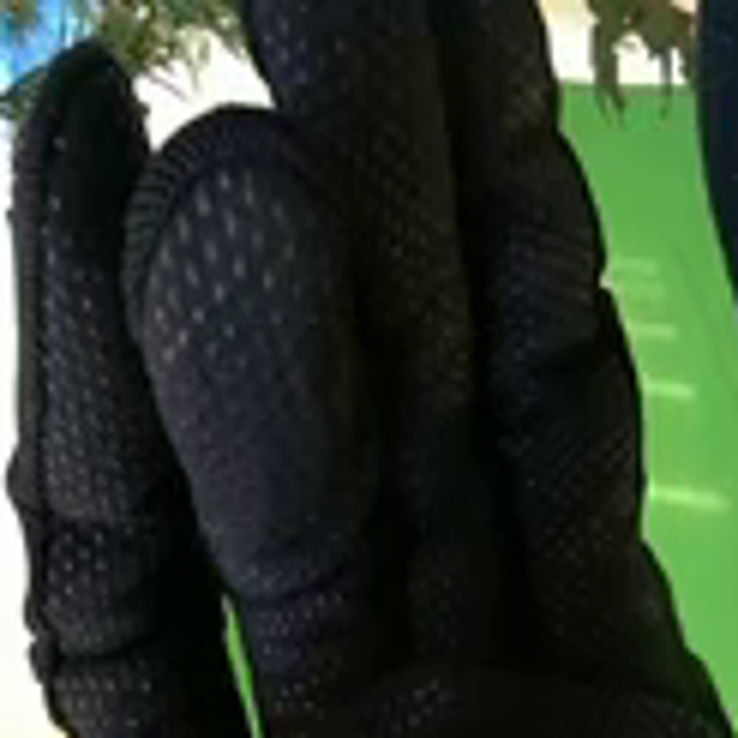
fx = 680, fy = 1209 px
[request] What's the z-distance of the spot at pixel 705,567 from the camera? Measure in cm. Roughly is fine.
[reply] 79 centimetres
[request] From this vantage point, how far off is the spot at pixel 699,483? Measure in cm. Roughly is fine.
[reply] 78 centimetres
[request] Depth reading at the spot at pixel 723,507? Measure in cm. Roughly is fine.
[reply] 77 centimetres
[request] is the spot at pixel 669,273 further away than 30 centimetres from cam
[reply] Yes
